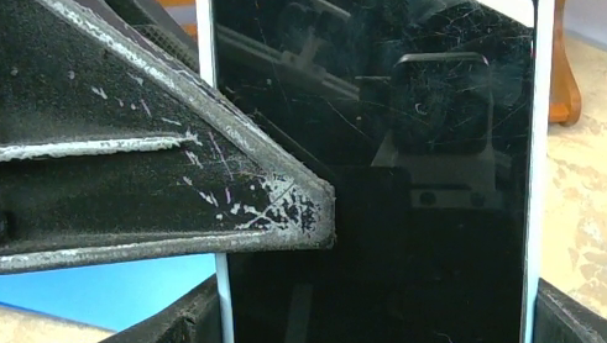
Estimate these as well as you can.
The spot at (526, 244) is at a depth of 0.111 metres.
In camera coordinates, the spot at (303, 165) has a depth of 0.113 metres.
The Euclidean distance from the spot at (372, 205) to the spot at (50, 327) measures 0.462 metres.
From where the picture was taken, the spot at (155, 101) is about 0.116 metres away.
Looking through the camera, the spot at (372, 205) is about 0.117 metres away.
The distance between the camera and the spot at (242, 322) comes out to 0.124 metres.
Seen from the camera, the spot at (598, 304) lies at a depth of 0.423 metres.
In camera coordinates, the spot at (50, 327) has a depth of 0.493 metres.
